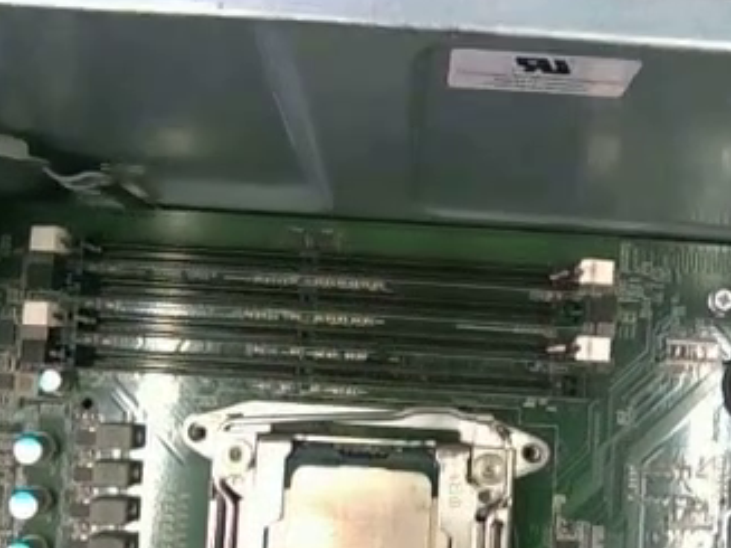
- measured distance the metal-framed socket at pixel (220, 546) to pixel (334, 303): 7.6cm
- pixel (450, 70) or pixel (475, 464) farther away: Pixel (475, 464)
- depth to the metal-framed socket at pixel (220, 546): 24.3cm
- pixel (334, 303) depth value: 25.5cm
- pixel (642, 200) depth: 22.0cm
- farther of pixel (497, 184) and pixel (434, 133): Pixel (497, 184)
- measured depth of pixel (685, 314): 25.3cm
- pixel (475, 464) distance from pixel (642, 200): 8.4cm
